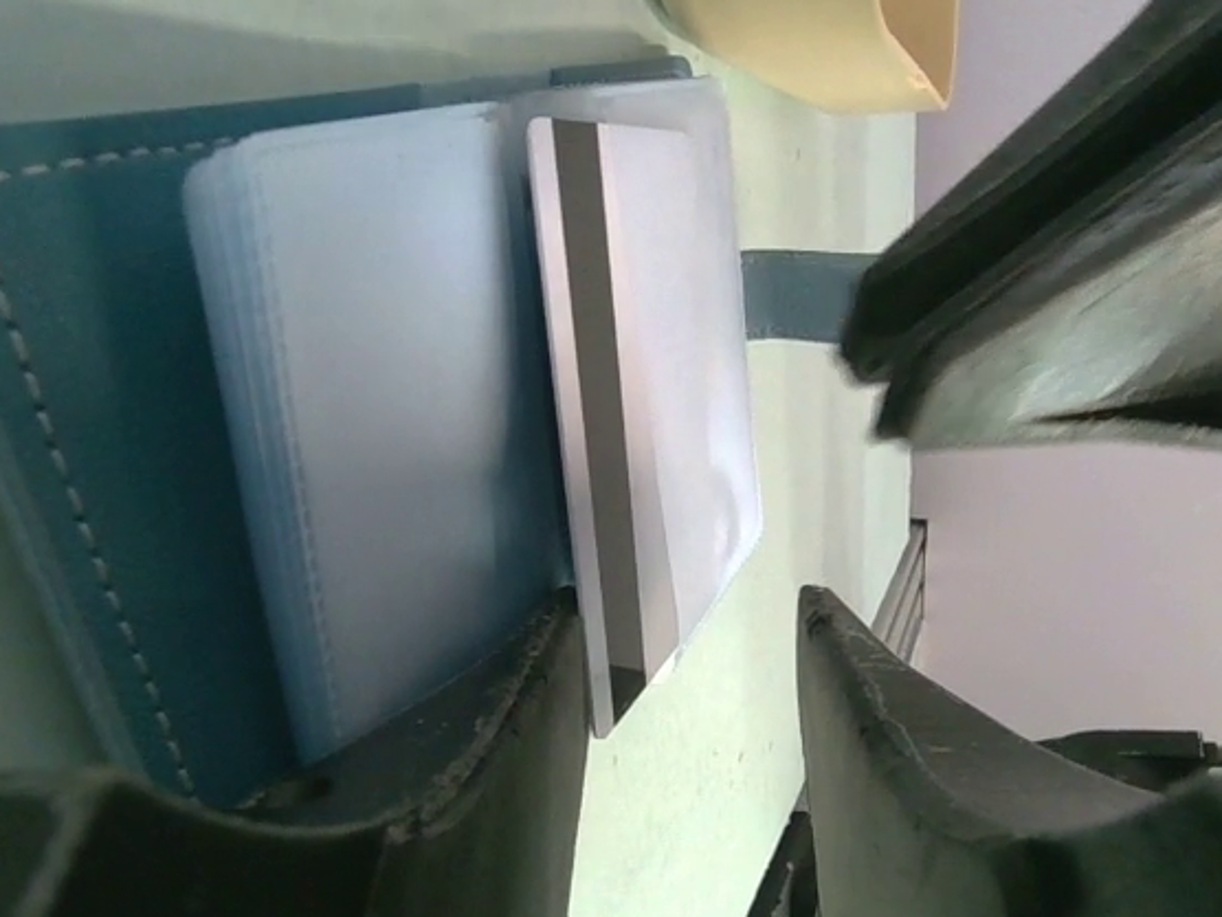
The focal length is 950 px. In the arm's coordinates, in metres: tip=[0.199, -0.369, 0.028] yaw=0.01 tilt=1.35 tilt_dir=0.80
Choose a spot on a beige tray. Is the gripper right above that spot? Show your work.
Beige tray: at (836, 29)
Spot straight below the gripper: (647, 605)
Gap right in the image ≈ 0.043 m
Gap up in the image ≈ 0.100 m
Image right, in the arm's axes = (cos(yaw), sin(yaw)) = (cos(0.01), sin(0.01)) = (1.000, 0.010)
Image up, in the arm's axes = (-sin(yaw), cos(yaw)) = (-0.010, 1.000)
Move = gap right × image right + gap up × image up = 0.043 × (1.000, 0.010) + 0.100 × (-0.010, 1.000) = (0.042, 0.100) m
New position = tip + move = (0.199, -0.369) + (0.042, 0.100) = (0.241, -0.269) m
Length of the move = √(0.042² + 0.100²) = 0.108 m
Lined up (within 0.02 m)? 0.108 ≥ 0.02, so no
